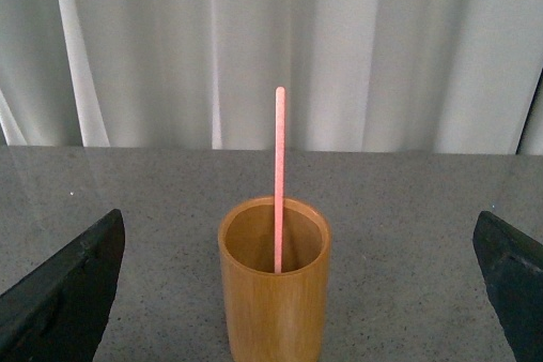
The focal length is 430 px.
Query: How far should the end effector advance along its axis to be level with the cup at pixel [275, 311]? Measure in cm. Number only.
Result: 11.6
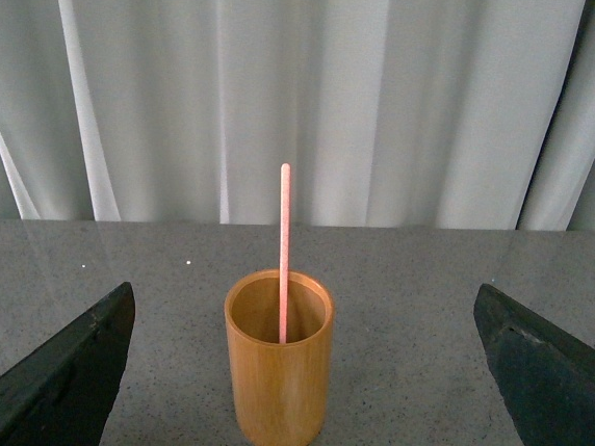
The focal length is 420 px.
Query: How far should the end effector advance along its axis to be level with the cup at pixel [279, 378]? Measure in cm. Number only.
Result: 11.7
